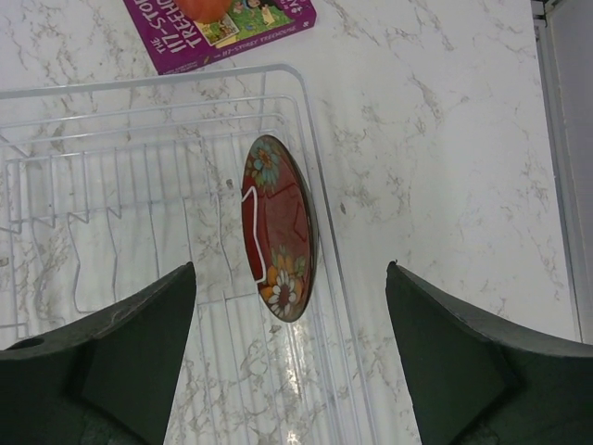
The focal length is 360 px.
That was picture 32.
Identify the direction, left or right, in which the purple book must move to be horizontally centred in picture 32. Right
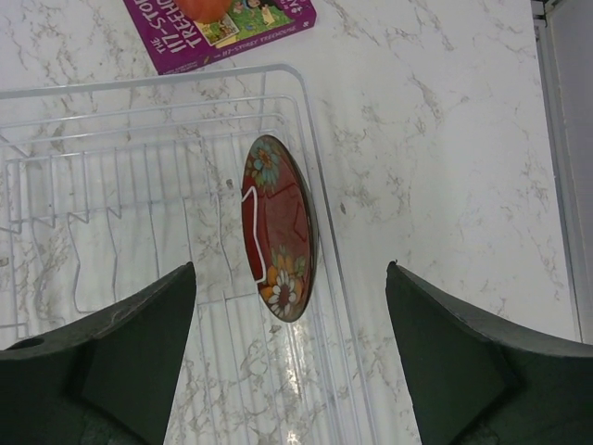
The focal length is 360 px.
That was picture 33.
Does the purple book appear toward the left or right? Left
